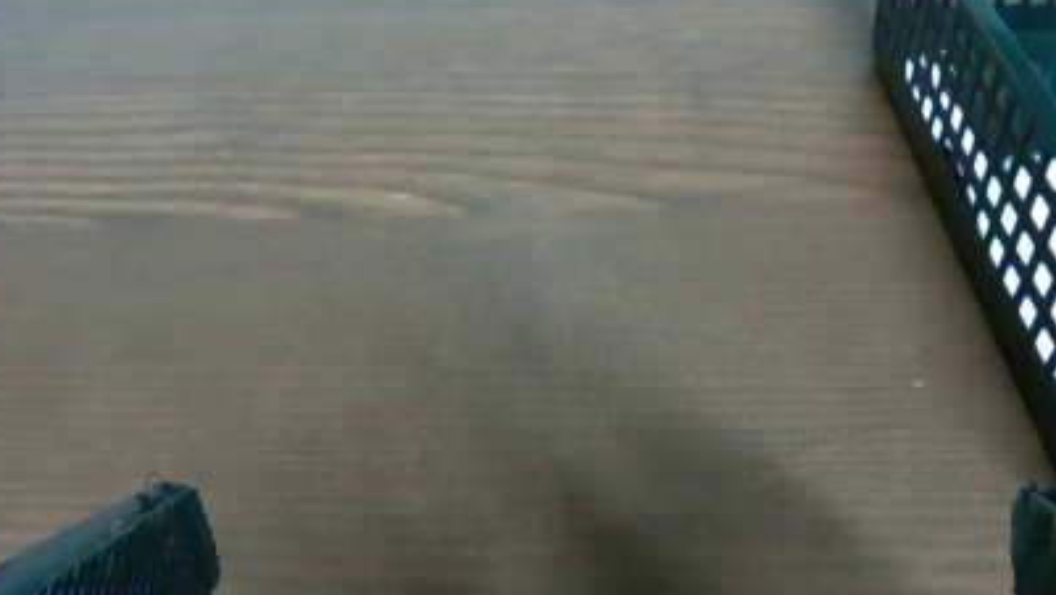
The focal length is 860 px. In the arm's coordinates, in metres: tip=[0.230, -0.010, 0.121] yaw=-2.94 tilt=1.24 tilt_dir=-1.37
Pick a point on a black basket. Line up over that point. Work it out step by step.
Black basket: at (1017, 151)
Going straight down, the gripper lands: below the picture
Error right in the picture ≈ 0.121 m
Error up in the picture ≈ 0.149 m
Picture right, in the arm's axes = (cos(yaw), sin(yaw)) = (cos(-2.94), sin(-2.94)) = (-0.980, -0.200)
Picture up, in the arm's axes = (-sin(yaw), cos(yaw)) = (0.200, -0.980)
Move = error right · picture right + error up · picture up = 0.121 · (-0.980, -0.200) + 0.149 · (0.200, -0.980) = (-0.089, -0.170) m
Target = tip + move = (0.230, -0.010) + (-0.089, -0.170) = (0.141, -0.180) m
Distance to move = √((-0.089)² + (-0.170)²) = 0.192 m
Lined up to begin with (within 0.02 m)? 0.192 ≥ 0.02, so no
